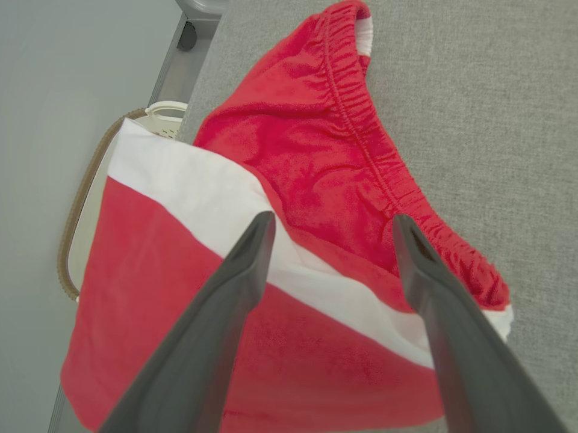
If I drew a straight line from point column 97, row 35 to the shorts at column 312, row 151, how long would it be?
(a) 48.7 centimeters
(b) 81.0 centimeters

a

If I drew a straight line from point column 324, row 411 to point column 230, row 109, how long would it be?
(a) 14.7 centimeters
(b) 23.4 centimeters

a

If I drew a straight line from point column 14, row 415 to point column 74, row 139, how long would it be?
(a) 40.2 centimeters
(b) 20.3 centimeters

a

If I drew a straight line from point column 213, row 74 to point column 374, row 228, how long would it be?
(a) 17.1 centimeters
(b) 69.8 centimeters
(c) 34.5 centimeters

a

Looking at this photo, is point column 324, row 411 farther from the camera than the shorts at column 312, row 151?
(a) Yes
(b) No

b

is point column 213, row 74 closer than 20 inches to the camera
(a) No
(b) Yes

b

